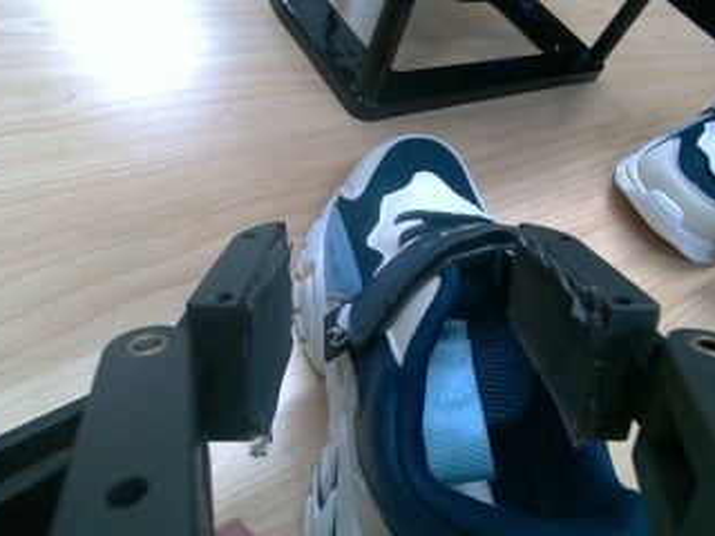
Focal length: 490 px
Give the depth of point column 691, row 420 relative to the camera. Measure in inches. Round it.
2 inches or so.
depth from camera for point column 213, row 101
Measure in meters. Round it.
Depth: 0.28 meters.
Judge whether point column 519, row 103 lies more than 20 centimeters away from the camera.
yes
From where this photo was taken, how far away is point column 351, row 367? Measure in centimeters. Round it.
It's about 16 centimeters away.
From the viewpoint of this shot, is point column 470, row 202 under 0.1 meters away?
no
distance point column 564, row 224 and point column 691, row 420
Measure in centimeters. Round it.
It's about 27 centimeters.
